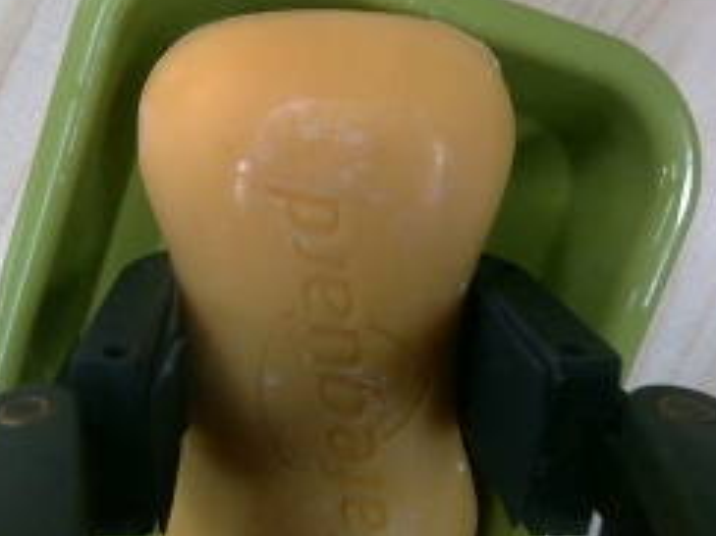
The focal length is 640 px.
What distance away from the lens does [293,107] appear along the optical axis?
0.222 feet

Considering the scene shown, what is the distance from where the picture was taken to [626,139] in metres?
0.10

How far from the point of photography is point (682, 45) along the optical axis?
133 millimetres

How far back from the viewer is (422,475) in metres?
0.08

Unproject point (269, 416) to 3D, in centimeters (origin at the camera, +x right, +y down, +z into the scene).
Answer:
(-1.1, 1.7, 7.5)

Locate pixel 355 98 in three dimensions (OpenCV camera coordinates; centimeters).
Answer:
(-0.1, -1.8, 6.9)

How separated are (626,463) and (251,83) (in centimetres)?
5.6

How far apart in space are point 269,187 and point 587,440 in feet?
0.14

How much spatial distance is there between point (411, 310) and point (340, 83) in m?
0.03

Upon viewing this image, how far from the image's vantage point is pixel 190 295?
7.7 cm

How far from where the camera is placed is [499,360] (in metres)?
0.08

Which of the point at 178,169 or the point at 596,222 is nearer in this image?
the point at 178,169

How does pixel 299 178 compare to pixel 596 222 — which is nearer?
pixel 299 178

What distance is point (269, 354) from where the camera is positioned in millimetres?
73

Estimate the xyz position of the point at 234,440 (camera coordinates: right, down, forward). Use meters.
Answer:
(-0.015, 0.021, 0.078)

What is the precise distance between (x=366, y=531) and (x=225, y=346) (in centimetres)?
2.8

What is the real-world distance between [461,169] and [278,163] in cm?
2.0

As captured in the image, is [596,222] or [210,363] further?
[596,222]

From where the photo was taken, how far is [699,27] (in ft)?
0.44

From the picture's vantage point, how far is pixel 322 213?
69 millimetres
